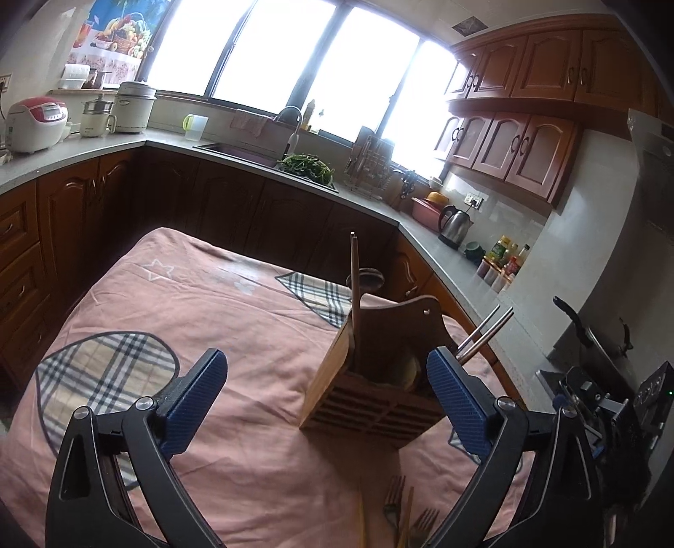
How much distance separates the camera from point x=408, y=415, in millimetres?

approximately 237 millimetres

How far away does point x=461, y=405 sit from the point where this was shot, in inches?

approximately 3.0 inches

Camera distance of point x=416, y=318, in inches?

approximately 10.0 inches

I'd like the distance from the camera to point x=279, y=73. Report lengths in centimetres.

approximately 144.8 centimetres

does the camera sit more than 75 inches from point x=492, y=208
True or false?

false

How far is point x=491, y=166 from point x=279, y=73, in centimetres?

approximately 155.3 centimetres

